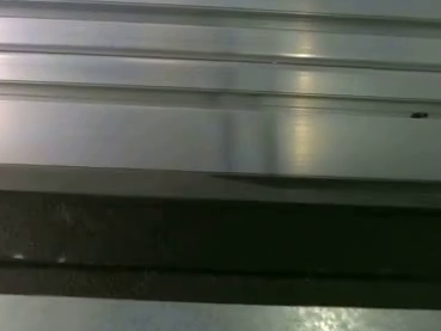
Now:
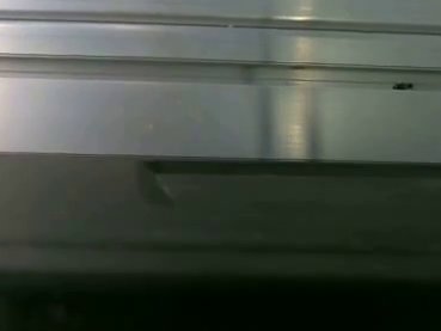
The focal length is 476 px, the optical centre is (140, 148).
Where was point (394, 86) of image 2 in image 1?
[412, 115]
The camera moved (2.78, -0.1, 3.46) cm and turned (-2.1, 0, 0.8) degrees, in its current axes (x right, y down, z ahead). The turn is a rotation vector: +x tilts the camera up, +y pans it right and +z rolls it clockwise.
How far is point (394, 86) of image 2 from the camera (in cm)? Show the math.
Same point in image 1: (412, 115)
Lens distortion: small
Corrected for the turn = (412, 115) rotated by (2.1, 0, -0.8) degrees = (412, 94)
Shift in x = 412 − 394 = 18 px
Pixels from centre = 412 − 140 = 272 px
Depth = (focal length × move right − pixels from centre × move ahead) ÷ shift = (476 × 2.78 − 272 × 3.46) ÷ 18 = (1323.28 − 941.12) ÷ 18 = 382.16 ÷ 18 = 21.2 cm
